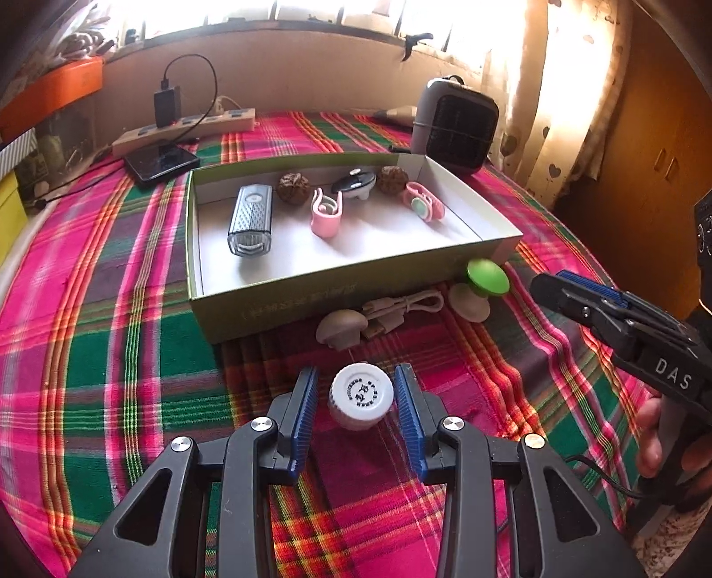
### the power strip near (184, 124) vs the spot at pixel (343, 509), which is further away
The power strip near (184, 124).

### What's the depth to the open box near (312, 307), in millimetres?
143 millimetres.

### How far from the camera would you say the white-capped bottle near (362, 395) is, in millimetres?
110 millimetres.

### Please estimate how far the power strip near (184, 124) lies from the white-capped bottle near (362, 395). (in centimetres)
46.2 centimetres.

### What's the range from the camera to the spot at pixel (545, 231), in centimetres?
30.9 centimetres.

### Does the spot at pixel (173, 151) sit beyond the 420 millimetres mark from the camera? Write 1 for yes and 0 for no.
0

